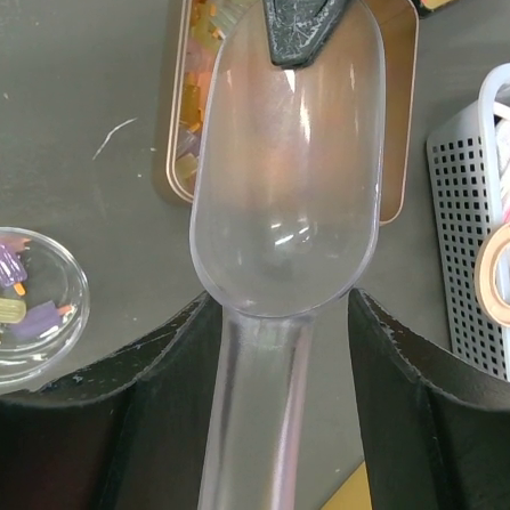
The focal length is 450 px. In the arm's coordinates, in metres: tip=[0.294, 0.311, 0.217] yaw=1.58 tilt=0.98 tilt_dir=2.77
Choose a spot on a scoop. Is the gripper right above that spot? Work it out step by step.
Scoop: pixel (285, 221)
Where the gripper would land: (285, 300)
Offset right in the picture: about -0.001 m
Offset up in the picture: about 0.026 m
Picture right, in the arm's axes = (cos(yaw), sin(yaw)) = (cos(1.58), sin(1.58)) = (-0.009, 1.000)
Picture up, in the arm's axes = (-sin(yaw), cos(yaw)) = (-1.000, -0.009)
Move = offset right * picture right + offset up * picture up = -0.001 * (-0.009, 1.000) + 0.026 * (-1.000, -0.009) = (-0.026, -0.001) m
Goal = tip + move = (0.294, 0.311) + (-0.026, -0.001) = (0.268, 0.310) m
Distance to move = sqrt((-0.026)^2 + (-0.001)^2) = 0.026 m
Lined up (within 0.02 m)? 0.026 >= 0.02, so no
